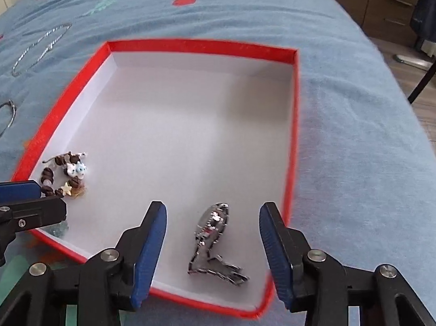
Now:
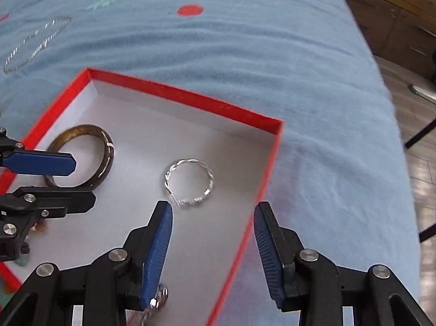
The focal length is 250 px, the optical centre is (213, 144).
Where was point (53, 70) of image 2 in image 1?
[66, 62]
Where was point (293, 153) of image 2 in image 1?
[307, 84]
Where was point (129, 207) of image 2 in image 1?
[171, 148]
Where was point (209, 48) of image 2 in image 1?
[211, 23]
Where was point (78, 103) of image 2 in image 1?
[99, 78]
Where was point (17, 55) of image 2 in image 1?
[24, 60]
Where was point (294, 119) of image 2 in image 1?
[300, 62]
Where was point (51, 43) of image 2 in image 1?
[58, 44]
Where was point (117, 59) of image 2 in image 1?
hidden
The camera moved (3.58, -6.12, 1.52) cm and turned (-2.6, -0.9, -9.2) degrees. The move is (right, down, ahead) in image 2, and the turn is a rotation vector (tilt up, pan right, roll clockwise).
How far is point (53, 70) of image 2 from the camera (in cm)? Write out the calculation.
In image 1: (66, 62)
Lens distortion: too large to triangulate
Estimated depth ~ 28.3 cm
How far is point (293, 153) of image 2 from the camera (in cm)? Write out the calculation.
In image 1: (307, 84)
Lens distortion: too large to triangulate
Estimated depth ~ 21.2 cm
